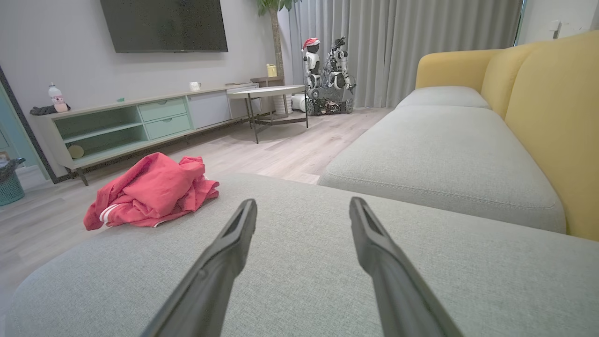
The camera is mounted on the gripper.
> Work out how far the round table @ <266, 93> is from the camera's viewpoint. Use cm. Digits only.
209.6
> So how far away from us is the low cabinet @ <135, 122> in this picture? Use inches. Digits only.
75.2
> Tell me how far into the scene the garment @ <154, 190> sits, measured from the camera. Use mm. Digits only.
405
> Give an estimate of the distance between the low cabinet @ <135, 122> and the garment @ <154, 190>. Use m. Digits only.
1.958
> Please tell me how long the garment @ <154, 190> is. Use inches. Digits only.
9.8
